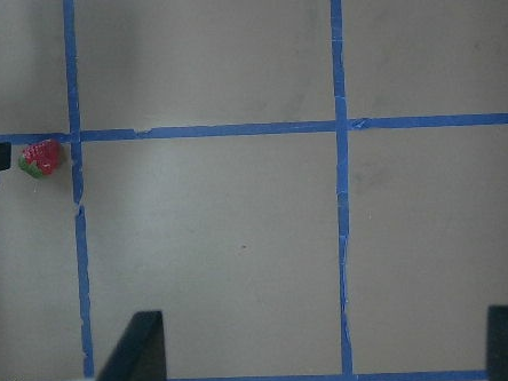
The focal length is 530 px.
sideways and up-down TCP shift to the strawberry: left 22.4 centimetres, then up 0.3 centimetres
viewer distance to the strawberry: 46.0 centimetres
